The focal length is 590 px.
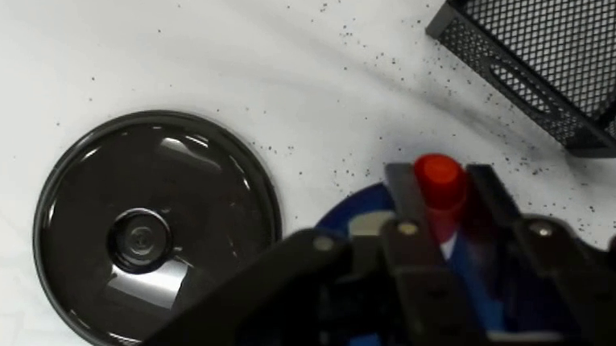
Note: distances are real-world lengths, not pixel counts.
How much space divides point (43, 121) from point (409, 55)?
0.186 meters

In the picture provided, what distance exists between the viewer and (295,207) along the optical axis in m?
0.295

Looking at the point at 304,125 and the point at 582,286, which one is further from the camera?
the point at 304,125

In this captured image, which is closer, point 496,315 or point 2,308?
point 496,315

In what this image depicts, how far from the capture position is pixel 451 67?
29.0 centimetres

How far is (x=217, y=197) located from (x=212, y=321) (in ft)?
0.641

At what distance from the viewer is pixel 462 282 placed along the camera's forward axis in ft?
0.339

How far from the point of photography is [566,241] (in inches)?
4.83

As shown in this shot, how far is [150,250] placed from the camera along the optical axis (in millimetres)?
293

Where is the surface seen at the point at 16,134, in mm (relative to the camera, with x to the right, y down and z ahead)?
(-145, -20, 303)

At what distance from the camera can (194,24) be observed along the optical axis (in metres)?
0.295

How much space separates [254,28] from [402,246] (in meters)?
0.198

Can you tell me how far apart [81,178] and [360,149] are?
0.136 metres

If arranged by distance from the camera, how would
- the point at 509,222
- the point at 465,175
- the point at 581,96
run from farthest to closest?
the point at 581,96
the point at 465,175
the point at 509,222

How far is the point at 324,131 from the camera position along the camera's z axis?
0.954ft

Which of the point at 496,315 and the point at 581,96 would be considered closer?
the point at 496,315

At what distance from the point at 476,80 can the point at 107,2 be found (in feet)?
0.622

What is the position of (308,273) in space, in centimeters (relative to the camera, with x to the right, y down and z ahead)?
(0.0, 1.9, 11.2)

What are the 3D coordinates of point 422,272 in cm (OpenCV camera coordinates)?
(2.0, 1.8, 10.5)

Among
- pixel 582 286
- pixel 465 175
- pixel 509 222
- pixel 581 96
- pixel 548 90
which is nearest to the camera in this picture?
pixel 582 286

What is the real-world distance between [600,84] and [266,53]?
0.168 m

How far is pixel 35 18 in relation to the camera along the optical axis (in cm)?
30.0

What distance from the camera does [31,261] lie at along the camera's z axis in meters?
0.304
